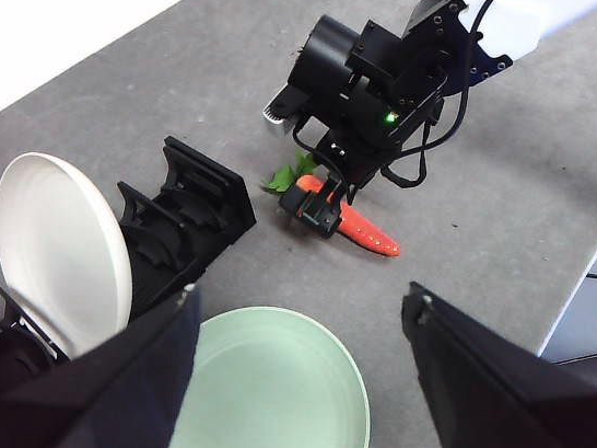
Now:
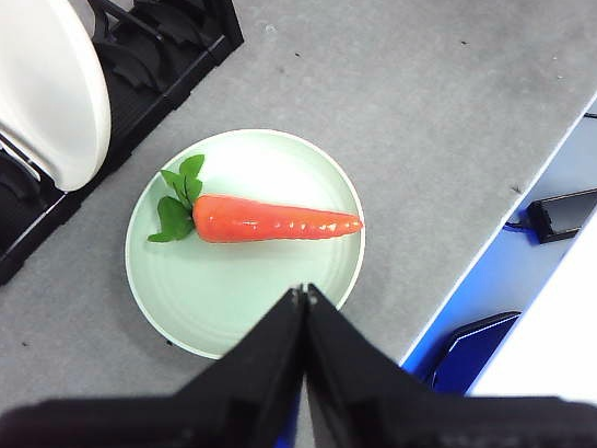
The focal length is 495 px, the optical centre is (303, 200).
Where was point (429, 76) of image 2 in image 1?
[425, 256]
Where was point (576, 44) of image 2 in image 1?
[558, 228]
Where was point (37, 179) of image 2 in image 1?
[54, 357]
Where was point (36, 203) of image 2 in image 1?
hidden
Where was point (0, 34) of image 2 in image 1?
[40, 222]
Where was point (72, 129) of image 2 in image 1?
[93, 308]
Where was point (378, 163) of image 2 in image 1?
[382, 341]
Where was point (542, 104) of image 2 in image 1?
[534, 285]
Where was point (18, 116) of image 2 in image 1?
[43, 294]
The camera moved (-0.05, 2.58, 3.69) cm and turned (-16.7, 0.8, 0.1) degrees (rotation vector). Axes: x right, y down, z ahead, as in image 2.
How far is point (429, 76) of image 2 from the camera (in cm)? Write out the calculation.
In image 1: (425, 256)
Lens distortion: small
Corrected for the turn = (425, 256) rotated by (16.7, -0.8, -0.1) degrees = (419, 110)
Disparity in y = 110 − 76 = 34 px
Pixels from centre = 110 − 200 = -90 px
Depth = (focal length × move down − pixels from centre × move ahead) ÷ disparity = (495 × 2.58 − (-90) × 3.69) ÷ 34 = (1277.1 − (-332.1)) ÷ 34 = 1609.2 ÷ 34 = 47.3 cm
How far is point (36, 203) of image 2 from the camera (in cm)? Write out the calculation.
In image 1: hidden, so can't triangulate
Depth ≈ 45.5 cm
